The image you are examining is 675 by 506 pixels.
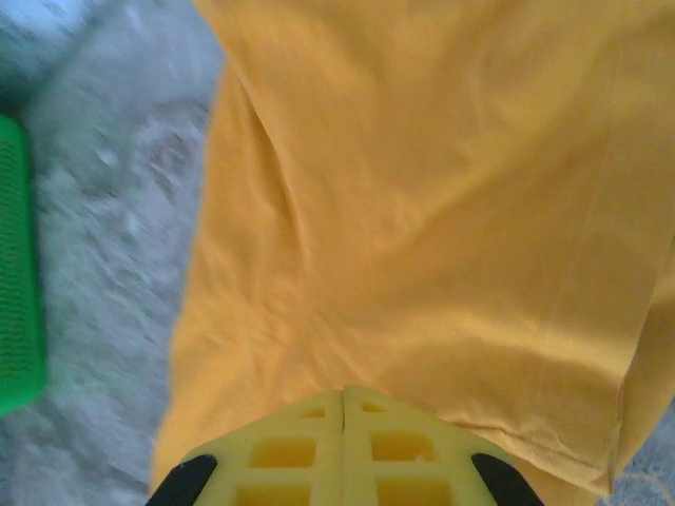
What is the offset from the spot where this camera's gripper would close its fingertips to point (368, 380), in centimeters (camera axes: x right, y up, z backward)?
(1.2, -1.9, -8.2)

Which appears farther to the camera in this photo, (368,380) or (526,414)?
(368,380)

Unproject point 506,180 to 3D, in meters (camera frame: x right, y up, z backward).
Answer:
(0.062, 0.027, -0.152)

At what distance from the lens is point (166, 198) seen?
291 mm

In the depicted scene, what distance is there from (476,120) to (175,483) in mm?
155

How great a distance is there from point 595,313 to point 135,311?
31.1cm

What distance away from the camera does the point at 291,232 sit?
21.5 centimetres

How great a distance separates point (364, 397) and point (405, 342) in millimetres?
83

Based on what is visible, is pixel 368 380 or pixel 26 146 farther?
pixel 26 146

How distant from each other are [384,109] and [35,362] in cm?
45.3

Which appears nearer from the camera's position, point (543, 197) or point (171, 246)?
point (543, 197)

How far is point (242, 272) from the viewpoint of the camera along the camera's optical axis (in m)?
0.23

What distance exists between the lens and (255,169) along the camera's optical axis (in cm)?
22.2

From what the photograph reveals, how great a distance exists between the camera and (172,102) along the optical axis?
284mm

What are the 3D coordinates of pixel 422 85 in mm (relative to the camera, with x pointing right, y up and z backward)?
(35, 71, -174)

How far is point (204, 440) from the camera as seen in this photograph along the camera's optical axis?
0.26 metres

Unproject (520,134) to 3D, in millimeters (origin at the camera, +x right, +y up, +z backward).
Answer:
(67, 44, -151)

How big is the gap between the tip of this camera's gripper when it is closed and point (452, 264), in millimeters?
79

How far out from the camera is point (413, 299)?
0.533 ft

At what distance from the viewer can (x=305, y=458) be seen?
72 mm

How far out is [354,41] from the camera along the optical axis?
18.9cm

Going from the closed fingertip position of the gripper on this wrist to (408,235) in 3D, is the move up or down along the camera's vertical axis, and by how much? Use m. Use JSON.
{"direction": "up", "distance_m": 0.043}

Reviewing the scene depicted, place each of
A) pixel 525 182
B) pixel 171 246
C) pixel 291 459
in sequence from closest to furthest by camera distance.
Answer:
pixel 291 459
pixel 525 182
pixel 171 246

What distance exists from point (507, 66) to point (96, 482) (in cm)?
46.1

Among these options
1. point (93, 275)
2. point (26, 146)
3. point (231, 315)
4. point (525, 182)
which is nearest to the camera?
point (525, 182)

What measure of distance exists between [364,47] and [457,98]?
0.172 feet

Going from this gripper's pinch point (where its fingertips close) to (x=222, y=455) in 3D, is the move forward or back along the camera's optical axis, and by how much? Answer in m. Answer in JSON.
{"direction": "back", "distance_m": 0.029}
